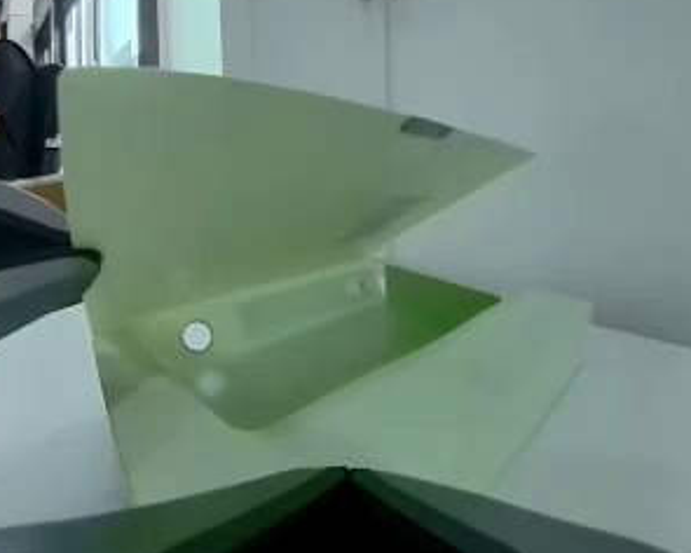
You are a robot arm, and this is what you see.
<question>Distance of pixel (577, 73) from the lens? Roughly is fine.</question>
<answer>35 cm.</answer>
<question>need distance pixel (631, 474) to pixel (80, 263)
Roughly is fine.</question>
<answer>33 cm.</answer>
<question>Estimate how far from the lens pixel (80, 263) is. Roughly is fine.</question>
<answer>14 cm.</answer>
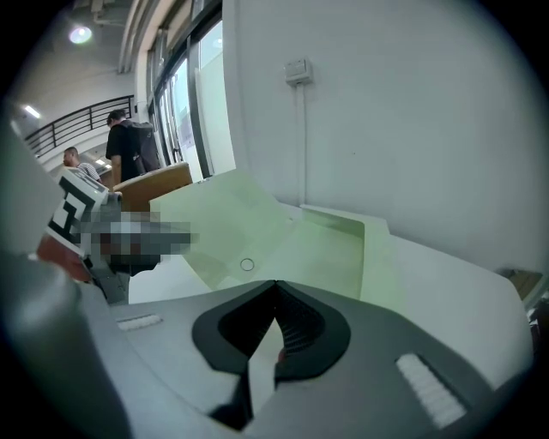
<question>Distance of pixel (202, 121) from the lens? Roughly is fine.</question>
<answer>108 cm.</answer>
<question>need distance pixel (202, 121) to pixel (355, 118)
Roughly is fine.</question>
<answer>150 cm.</answer>
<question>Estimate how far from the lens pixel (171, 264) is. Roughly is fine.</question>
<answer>29 cm.</answer>
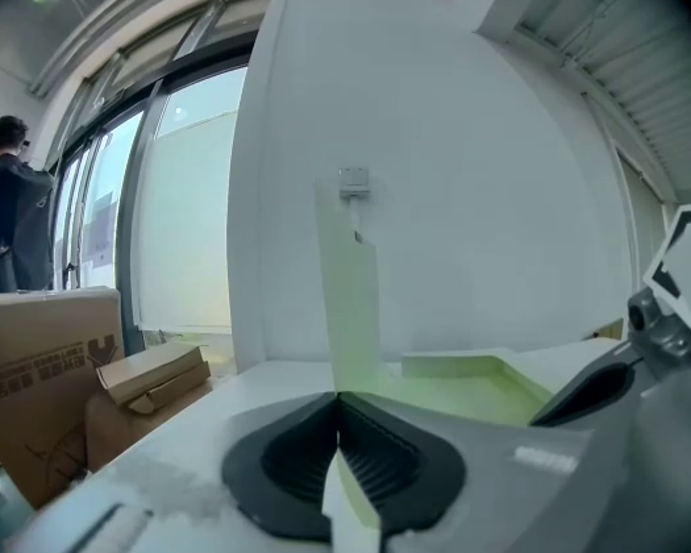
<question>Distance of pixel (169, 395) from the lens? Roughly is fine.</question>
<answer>30 cm.</answer>
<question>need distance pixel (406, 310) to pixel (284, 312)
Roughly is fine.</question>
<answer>34 cm.</answer>
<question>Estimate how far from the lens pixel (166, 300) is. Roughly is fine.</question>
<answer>82 cm.</answer>
